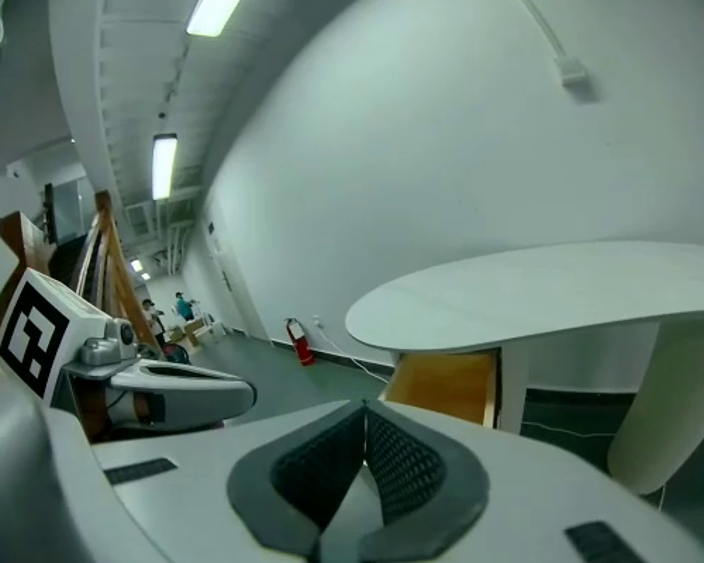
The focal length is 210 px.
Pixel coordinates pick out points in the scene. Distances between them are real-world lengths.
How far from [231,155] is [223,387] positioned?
2277 mm

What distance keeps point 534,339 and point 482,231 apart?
0.590 metres

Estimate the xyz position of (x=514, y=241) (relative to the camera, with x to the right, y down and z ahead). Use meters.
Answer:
(0.571, -0.154, 0.631)

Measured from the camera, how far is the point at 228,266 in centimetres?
269.8

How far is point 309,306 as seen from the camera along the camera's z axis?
1675 mm

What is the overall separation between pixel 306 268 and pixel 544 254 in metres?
1.365

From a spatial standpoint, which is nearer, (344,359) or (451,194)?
(451,194)

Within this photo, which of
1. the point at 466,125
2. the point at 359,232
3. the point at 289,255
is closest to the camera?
the point at 466,125

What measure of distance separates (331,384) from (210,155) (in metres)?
2.721

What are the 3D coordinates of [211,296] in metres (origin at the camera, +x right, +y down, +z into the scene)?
(-2.915, 0.262, 4.066)

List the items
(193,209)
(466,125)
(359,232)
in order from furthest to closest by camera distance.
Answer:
1. (193,209)
2. (359,232)
3. (466,125)

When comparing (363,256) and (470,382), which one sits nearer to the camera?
(470,382)

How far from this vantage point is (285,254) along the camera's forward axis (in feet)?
5.381

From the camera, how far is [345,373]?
1.563 m

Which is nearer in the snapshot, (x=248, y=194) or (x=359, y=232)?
(x=359, y=232)

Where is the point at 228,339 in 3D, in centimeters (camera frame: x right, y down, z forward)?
(-240.9, 108.9, 378.8)

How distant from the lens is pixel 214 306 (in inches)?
166.08

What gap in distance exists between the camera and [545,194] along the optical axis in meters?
0.514

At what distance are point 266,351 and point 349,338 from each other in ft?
5.350

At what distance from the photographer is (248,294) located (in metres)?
2.535

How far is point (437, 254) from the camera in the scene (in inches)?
33.66

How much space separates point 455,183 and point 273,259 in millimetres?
1516

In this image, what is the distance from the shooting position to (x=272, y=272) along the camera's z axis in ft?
6.197
